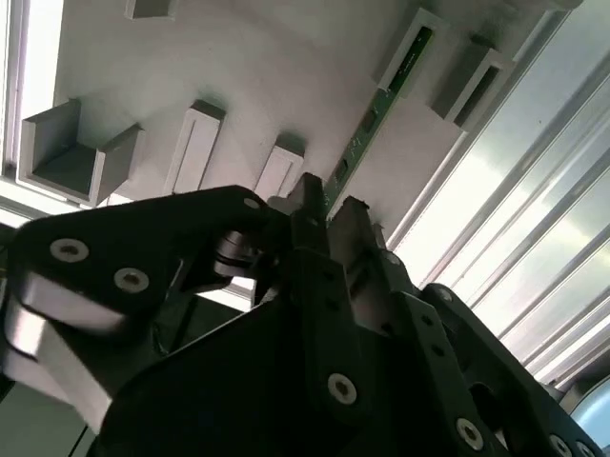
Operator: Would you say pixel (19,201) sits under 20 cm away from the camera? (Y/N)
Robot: N
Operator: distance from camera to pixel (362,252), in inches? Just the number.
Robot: 5.0
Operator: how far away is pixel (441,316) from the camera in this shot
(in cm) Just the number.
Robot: 11.6
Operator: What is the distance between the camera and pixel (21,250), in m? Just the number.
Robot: 0.066
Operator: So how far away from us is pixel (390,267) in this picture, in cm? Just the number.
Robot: 12.1
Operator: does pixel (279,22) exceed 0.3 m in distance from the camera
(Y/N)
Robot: N
